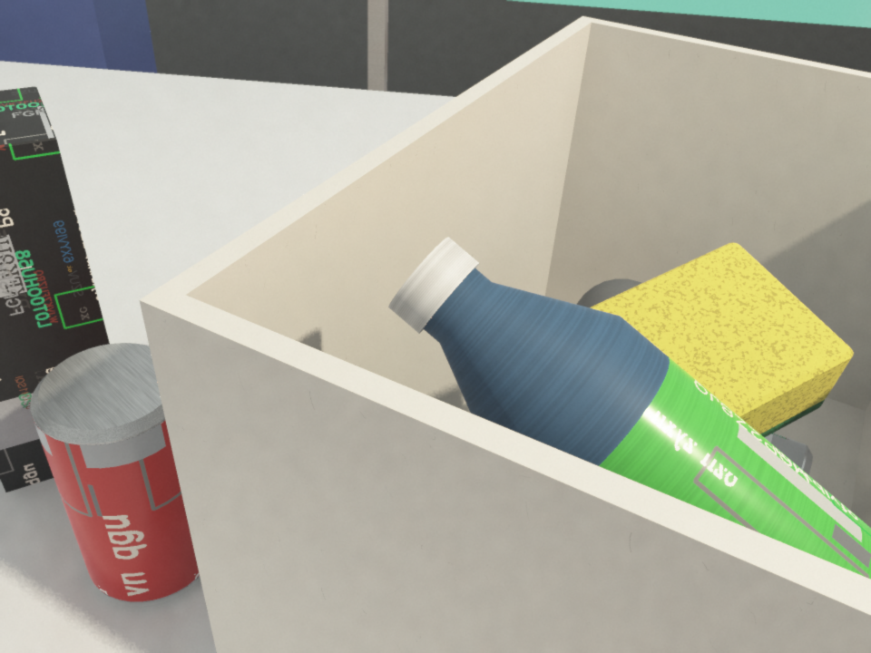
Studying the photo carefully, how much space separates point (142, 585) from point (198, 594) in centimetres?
3.0

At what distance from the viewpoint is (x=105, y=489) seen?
33.6 cm

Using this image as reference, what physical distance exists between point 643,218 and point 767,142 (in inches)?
3.77

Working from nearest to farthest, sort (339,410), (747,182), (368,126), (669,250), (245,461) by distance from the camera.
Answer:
(339,410) < (245,461) < (747,182) < (669,250) < (368,126)

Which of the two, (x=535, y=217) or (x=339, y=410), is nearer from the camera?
(x=339, y=410)

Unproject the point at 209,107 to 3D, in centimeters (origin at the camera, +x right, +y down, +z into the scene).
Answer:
(-26.6, -25.8, 90.7)

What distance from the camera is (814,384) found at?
1.003ft

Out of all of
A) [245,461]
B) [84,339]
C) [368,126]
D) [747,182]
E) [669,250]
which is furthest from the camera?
[368,126]

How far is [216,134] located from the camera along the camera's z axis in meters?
0.848

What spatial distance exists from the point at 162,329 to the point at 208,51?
3624mm

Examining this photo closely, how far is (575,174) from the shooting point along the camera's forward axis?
550mm

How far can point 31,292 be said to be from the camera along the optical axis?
38.4 cm

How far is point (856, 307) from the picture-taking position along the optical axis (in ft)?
1.645

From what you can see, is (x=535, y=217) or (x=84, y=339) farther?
(x=535, y=217)

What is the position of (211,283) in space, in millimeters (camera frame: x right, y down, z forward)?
(-70, -14, 242)

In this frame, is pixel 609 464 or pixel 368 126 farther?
pixel 368 126

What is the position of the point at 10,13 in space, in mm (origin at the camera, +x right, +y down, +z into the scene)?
(-1198, -884, 2174)

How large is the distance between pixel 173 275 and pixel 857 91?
19.66 inches

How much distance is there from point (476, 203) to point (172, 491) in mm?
212

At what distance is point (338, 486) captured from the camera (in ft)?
0.750

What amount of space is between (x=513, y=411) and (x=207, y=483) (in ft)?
0.377

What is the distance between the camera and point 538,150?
482 mm

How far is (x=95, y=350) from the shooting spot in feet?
1.182
